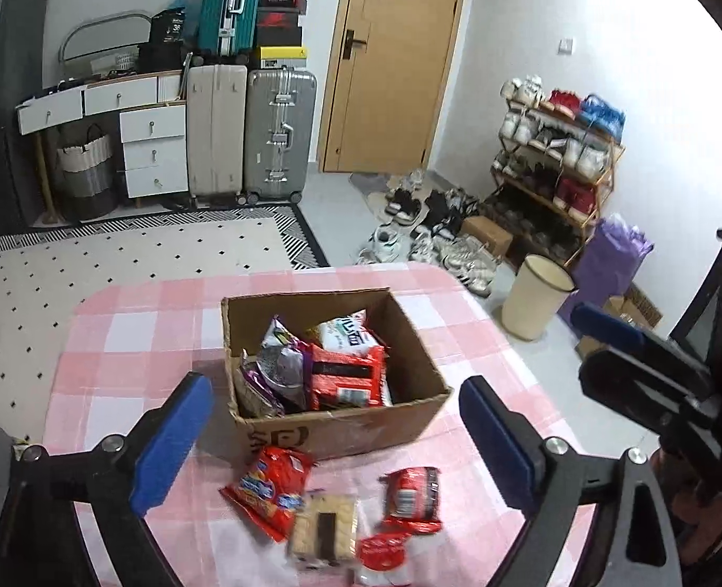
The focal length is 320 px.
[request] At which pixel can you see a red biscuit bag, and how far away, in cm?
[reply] (267, 490), 28.5 centimeters
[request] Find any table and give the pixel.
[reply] (142, 333)
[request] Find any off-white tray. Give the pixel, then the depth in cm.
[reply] can't see any off-white tray
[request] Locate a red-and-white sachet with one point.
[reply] (380, 563)
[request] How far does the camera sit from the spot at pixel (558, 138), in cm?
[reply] about 202.9 centimeters
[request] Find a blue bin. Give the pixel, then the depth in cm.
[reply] not in view
